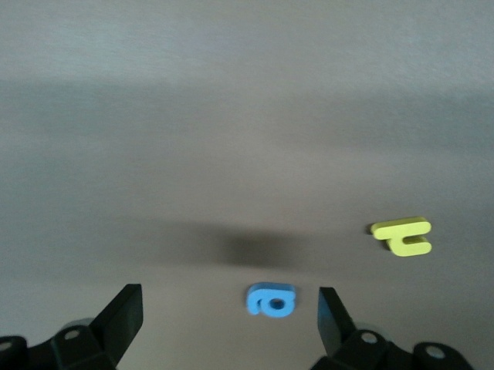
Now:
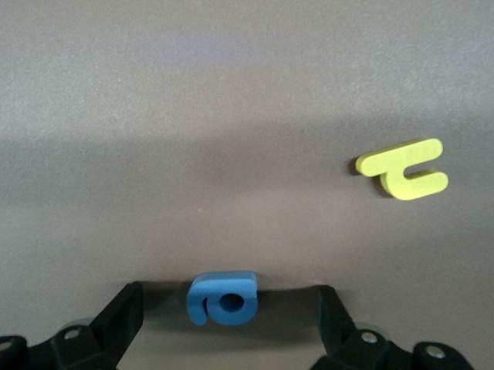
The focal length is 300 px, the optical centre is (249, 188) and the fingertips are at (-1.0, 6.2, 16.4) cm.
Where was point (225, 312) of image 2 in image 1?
[272, 308]
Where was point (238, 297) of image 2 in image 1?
[282, 301]
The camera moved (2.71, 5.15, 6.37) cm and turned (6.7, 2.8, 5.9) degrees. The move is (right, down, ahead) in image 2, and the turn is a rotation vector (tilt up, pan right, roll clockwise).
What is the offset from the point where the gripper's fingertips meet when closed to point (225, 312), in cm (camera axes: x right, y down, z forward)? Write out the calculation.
In image 1: (272, 308)
Lens distortion: small
Without the rotation = (272, 308) rotated by (-6.7, -2.8, -5.9) degrees = (273, 348)
Parallax in x = 273 - 225 = 48 px
Pixels from centre = 273 - 249 = 24 px
Depth = (focal length · move right - pixels from centre · move ahead) / parallax = (300 · 2.71 - 24 · 6.37) / 48 = (813 - 152.88) / 48 = 660.12 / 48 = 13.8 cm
Right of the camera = (x - centre x) · depth / focal length = (225 - 249) · 13.8 / 300 = -1.1 cm
Down from the camera = (y - centre y) · depth / focal length = (312 - 188) · 13.8 / 300 = 5.7 cm
From the fingertips = (right, down, depth) - fingertips = (-1.1, 5.7, 13.8) - (-1.0, 6.2, 16.4) = (-0.1, -0.5, -2.6) cm
Between the fingers? maybe
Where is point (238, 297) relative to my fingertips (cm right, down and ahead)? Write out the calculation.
In image 1: (282, 301)
Lens distortion: small
Without the rotation = (282, 301) rotated by (-6.7, -2.8, -5.9) degrees = (282, 339)
Parallax in x = 282 - 238 = 44 px
Pixels from centre = 282 - 249 = 33 px
Depth = (focal length · move right - pixels from centre · move ahead) / parallax = (300 · 2.71 - 33 · 6.37) / 44 = (813 - 210.21) / 44 = 602.79 / 44 = 13.7 cm
Right of the camera = (x - centre x) · depth / focal length = (238 - 249) · 13.7 / 300 = -0.5 cm
Down from the camera = (y - centre y) · depth / focal length = (297 - 188) · 13.7 / 300 = 5.0 cm
From the fingertips = (right, down, depth) - fingertips = (-0.5, 5.0, 13.7) - (-1.0, 6.2, 16.4) = (0.5, -1.2, -2.7) cm
Between the fingers? maybe
